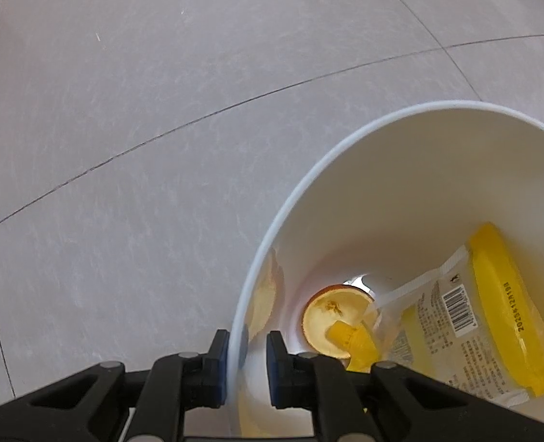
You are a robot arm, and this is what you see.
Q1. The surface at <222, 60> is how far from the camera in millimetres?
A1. I'd estimate 492 millimetres.

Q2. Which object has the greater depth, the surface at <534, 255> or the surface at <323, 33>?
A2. The surface at <323, 33> is further away.

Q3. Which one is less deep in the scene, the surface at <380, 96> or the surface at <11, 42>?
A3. The surface at <380, 96> sits closer.

